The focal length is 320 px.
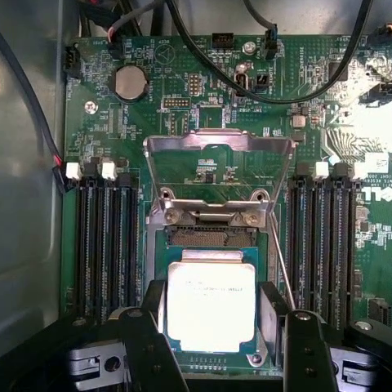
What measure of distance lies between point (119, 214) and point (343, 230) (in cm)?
13.0

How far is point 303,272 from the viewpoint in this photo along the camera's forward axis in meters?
0.184

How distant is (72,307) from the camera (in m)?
0.189

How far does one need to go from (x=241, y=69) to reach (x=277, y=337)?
138 mm

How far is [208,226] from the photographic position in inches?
7.26

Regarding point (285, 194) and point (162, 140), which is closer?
point (162, 140)

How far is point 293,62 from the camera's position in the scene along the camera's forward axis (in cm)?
19.1

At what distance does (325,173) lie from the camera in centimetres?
16.9

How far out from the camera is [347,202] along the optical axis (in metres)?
0.184

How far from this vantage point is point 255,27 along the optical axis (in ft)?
0.674

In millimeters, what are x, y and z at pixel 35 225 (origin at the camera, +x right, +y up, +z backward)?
(-86, -16, -169)

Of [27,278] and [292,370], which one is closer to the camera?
[292,370]

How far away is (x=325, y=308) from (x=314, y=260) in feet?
0.092

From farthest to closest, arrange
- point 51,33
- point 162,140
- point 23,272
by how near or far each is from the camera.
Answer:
point 51,33, point 23,272, point 162,140

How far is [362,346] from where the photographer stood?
0.311ft

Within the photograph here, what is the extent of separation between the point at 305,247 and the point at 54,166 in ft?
0.493

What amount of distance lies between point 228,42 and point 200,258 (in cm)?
12.7

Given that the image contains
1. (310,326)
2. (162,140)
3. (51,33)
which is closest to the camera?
(310,326)

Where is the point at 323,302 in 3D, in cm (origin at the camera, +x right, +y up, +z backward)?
(7.2, -6.1, -18.3)

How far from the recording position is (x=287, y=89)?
0.625ft

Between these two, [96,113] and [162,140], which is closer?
[162,140]

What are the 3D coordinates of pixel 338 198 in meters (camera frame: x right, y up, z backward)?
(0.080, -0.002, -0.183)

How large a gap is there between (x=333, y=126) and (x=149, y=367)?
0.167 metres
